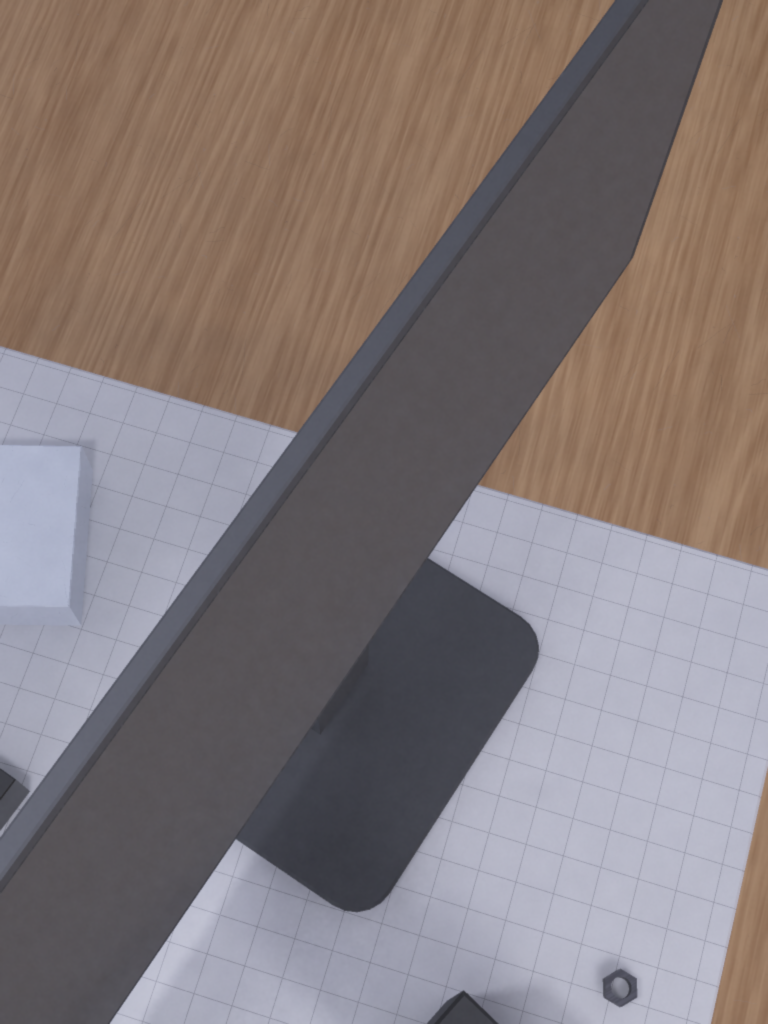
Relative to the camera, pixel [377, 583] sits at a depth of 0.785 m.
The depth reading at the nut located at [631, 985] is 0.942 m.
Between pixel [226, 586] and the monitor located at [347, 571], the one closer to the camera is pixel [226, 586].
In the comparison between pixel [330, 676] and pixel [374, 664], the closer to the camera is pixel [330, 676].
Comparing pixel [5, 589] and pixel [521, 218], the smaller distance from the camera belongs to pixel [521, 218].
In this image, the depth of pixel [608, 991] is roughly 0.940 m.
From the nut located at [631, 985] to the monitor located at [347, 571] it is 0.398 m.
